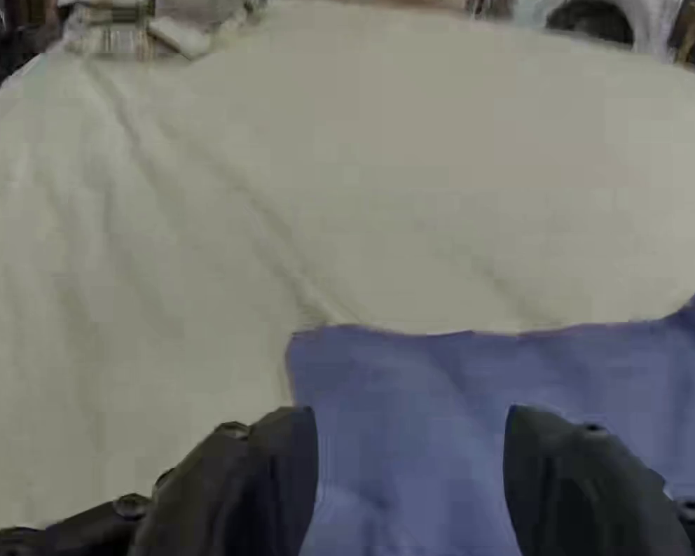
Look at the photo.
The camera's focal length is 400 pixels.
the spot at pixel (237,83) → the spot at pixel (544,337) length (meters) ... 0.317
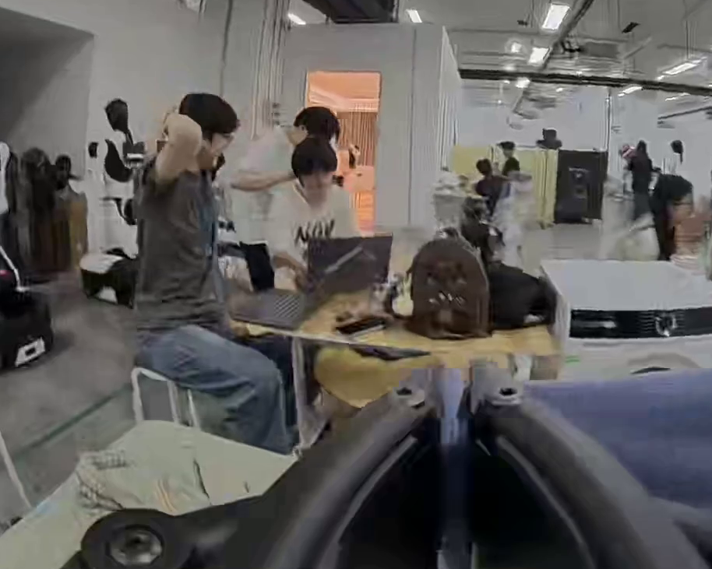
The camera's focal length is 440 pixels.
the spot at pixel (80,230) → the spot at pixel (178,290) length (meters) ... 3.481
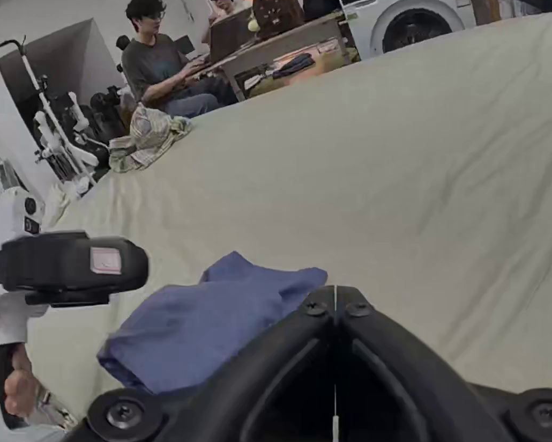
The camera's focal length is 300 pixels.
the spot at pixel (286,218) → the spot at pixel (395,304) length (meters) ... 0.213
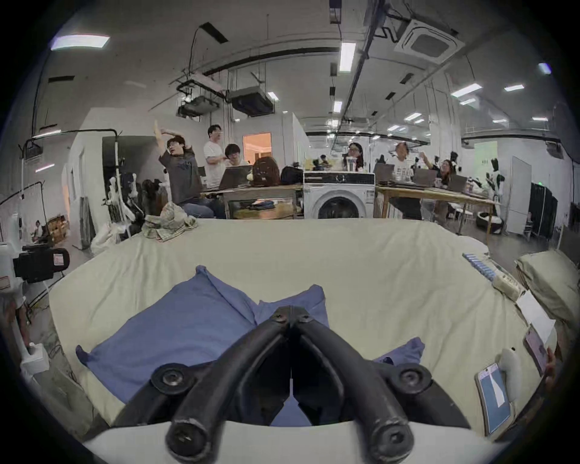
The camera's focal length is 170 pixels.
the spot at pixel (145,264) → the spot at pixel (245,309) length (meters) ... 0.511
